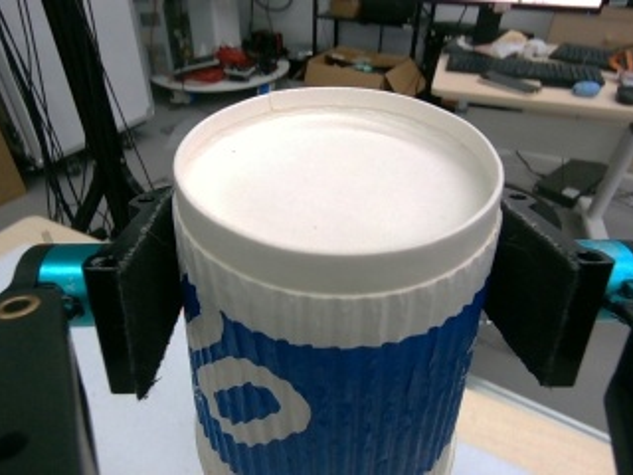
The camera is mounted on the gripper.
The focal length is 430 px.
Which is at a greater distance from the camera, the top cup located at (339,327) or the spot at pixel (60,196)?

The spot at pixel (60,196)

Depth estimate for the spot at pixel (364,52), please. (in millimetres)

2906 millimetres

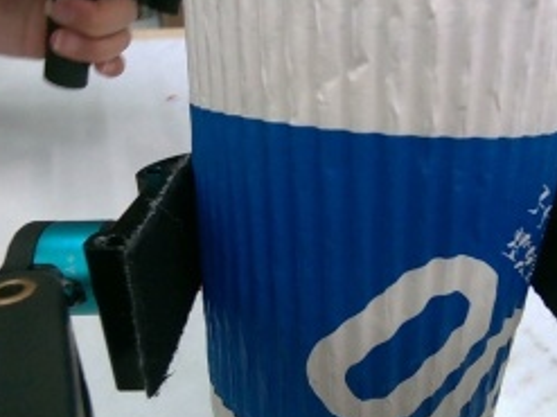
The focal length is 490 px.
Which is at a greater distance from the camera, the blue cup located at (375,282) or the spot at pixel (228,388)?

The spot at pixel (228,388)

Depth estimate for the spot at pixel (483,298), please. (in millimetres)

74 millimetres

